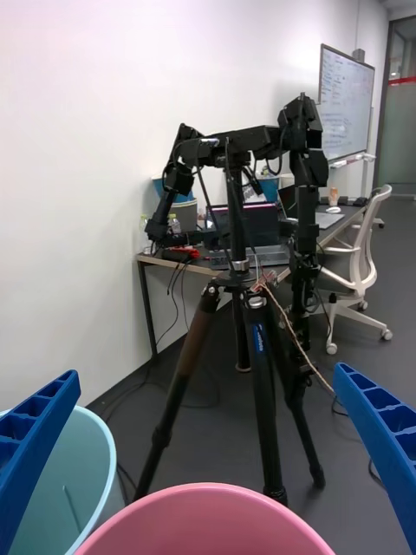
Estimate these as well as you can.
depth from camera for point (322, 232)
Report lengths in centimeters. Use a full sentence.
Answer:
The estimated depth of point (322, 232) from the camera is 189 cm.
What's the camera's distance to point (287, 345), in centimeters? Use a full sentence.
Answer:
From the lens, point (287, 345) is about 73 cm away.
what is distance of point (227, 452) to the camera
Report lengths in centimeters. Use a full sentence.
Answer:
From the lens, point (227, 452) is about 142 cm away.
